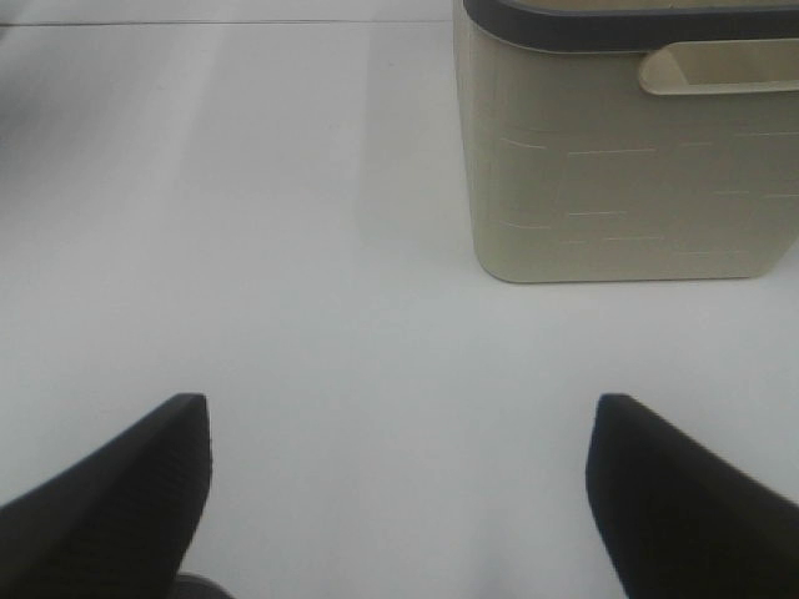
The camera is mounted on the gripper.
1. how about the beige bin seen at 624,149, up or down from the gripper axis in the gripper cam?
up
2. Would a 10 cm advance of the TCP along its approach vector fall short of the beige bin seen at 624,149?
yes
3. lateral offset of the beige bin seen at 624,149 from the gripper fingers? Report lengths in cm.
11.4 cm to the right
